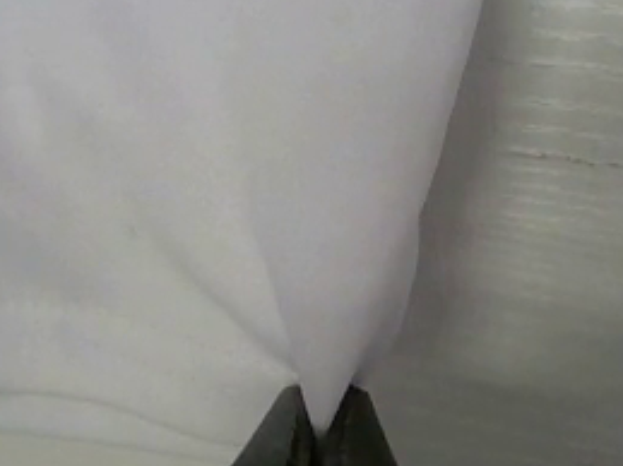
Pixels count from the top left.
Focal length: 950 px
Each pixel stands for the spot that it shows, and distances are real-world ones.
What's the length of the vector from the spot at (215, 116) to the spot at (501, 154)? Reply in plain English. The spot at (501, 154) lies at a distance from the spot at (215, 116) of about 1.8 inches.
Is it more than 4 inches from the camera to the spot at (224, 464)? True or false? true
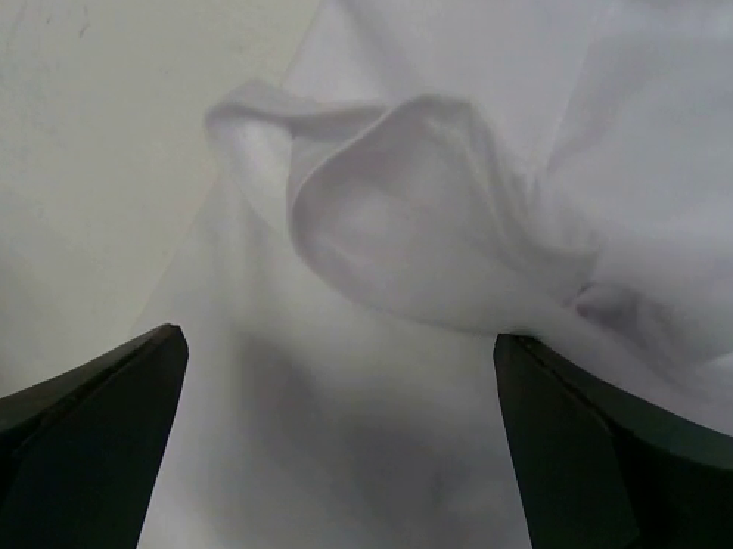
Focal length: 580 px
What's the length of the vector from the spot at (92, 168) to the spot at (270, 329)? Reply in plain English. The spot at (270, 329) lies at a distance from the spot at (92, 168) of about 3.8 inches.
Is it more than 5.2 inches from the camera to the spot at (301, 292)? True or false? true
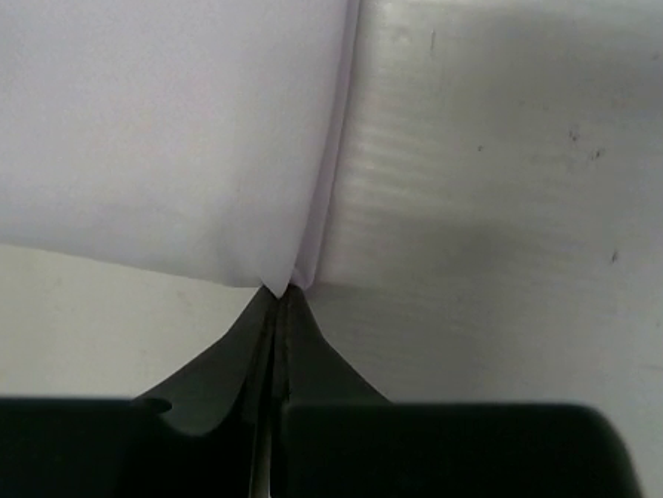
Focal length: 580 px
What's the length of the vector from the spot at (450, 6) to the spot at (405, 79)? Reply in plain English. The spot at (405, 79) lies at a distance from the spot at (450, 6) of about 0.7 inches.
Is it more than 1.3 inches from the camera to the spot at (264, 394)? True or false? true
